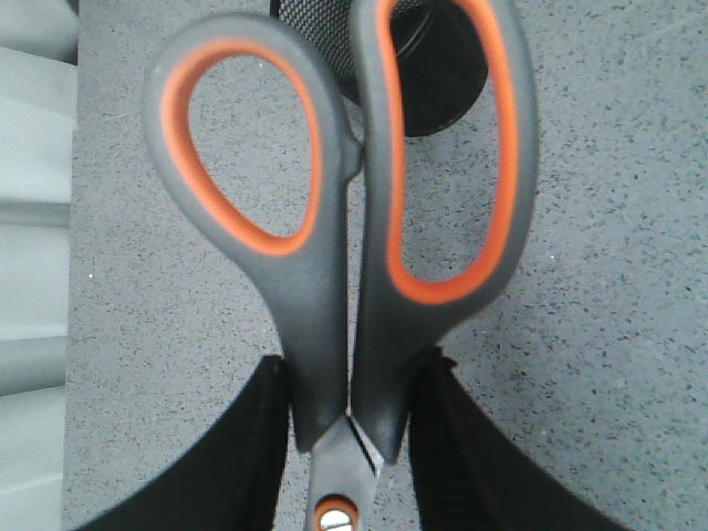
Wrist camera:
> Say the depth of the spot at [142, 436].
About 39.8 centimeters from the camera.
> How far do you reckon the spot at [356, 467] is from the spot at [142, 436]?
Around 33.4 centimeters.
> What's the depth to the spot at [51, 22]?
The camera is 50.2 centimeters from the spot at [51, 22].
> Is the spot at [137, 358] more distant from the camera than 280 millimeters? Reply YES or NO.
YES.
